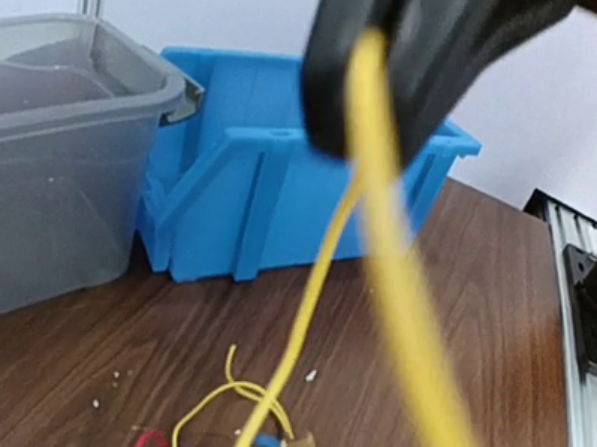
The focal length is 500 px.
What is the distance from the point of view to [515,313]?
39.0cm

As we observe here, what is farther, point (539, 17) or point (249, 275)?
point (249, 275)

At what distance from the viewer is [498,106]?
1.911 ft

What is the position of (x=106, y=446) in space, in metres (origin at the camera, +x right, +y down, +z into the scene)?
(-0.094, 0.107, 0.216)

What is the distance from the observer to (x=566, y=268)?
1.550ft

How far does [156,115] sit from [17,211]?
0.274ft

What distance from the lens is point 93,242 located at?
273 mm

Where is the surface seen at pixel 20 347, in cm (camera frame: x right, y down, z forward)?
(-15.6, 6.7, 24.6)

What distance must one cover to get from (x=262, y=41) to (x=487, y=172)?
1.129 feet

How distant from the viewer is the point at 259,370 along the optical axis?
0.282 meters

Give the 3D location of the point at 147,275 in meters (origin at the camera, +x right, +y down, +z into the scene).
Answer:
(-0.099, 0.034, 0.319)

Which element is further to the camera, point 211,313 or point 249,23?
point 249,23

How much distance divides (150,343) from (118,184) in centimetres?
9.2

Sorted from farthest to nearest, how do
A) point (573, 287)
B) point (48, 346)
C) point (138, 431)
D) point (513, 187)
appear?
point (513, 187), point (573, 287), point (48, 346), point (138, 431)

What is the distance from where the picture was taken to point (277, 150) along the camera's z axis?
27.8cm

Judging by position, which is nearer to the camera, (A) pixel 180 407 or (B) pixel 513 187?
(A) pixel 180 407

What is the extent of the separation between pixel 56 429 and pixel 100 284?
4.21 inches

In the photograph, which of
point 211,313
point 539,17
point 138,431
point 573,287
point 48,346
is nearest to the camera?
point 539,17

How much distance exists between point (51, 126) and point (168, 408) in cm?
15.1

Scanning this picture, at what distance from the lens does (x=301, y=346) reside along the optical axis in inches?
12.02

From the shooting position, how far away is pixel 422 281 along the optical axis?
0.392 m

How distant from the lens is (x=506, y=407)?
0.988ft

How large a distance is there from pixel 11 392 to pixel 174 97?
0.567 feet
